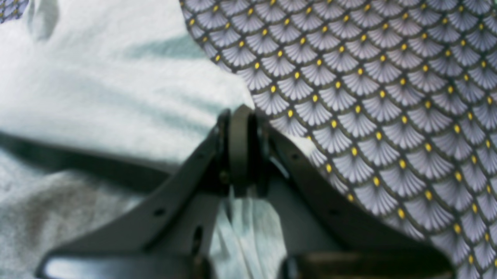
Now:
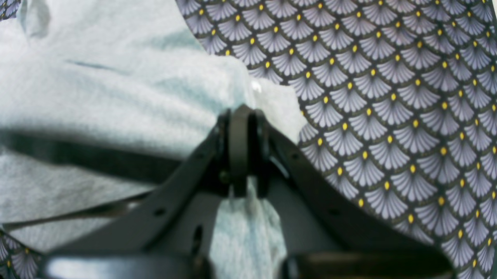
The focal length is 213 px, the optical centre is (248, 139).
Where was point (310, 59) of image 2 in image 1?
[310, 125]
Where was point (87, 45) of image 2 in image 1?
[65, 123]
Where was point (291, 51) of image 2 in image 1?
[289, 116]
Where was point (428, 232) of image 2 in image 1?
out of view
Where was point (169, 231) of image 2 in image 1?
on the gripper
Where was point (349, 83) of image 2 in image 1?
[354, 151]
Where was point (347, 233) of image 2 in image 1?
on the gripper
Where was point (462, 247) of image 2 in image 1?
out of view
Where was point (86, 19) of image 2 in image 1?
[65, 92]
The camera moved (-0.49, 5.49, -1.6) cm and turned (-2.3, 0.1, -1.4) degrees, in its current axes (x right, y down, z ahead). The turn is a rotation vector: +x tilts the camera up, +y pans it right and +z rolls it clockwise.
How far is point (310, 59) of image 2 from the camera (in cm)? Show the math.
Same point in image 1: (310, 125)
Lens distortion: small
Corrected for the turn = (310, 125) rotated by (2.3, -0.1, 1.4) degrees = (310, 118)
Parallax in y = 118 - 59 = 59 px
Pixels from centre = 118 - 139 = -21 px
Depth = (focal length × move down - pixels from centre × move ahead) / parallax = (213 × 5.49 - (-21) × (-1.6)) / 59 = (1169.37 - 33.6) / 59 = 1135.77 / 59 = 19.3 cm
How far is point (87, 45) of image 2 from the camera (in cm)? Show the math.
Same point in image 1: (65, 123)
Lens distortion: small
Corrected for the turn = (65, 123) rotated by (2.3, -0.1, 1.4) degrees = (64, 110)
Parallax in y = 110 - 45 = 65 px
Pixels from centre = 110 - 139 = -29 px
Depth = (focal length × move down - pixels from centre × move ahead) / parallax = (213 × 5.49 - (-29) × (-1.6)) / 65 = (1169.37 - 46.4) / 65 = 1122.97 / 65 = 17.3 cm
